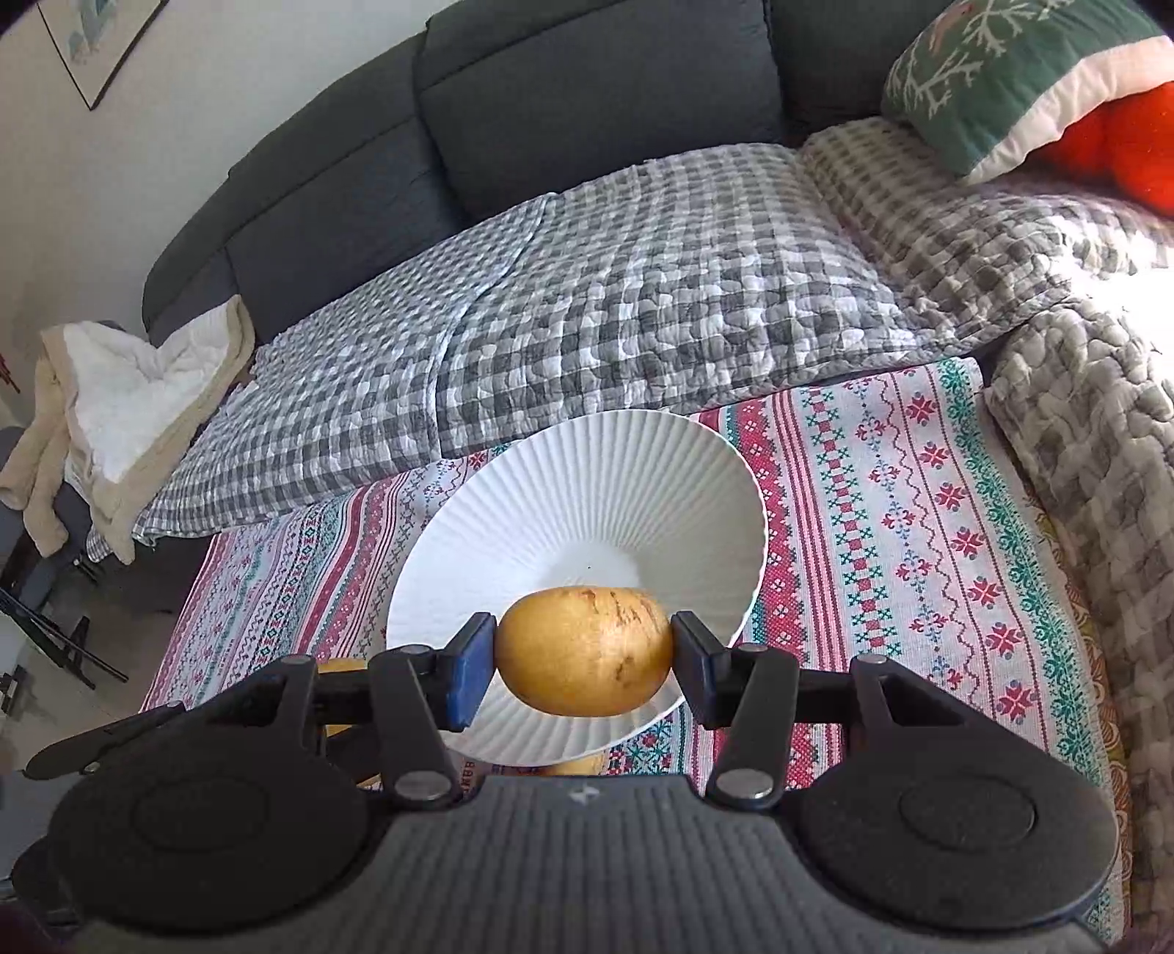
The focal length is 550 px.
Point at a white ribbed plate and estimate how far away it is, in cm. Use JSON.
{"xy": [613, 498], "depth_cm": 31.2}
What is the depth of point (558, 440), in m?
0.340
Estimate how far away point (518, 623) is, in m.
0.129
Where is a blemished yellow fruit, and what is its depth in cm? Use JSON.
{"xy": [572, 650], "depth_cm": 12.1}
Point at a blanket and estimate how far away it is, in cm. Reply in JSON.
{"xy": [124, 405], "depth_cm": 94.1}
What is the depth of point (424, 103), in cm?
73.1
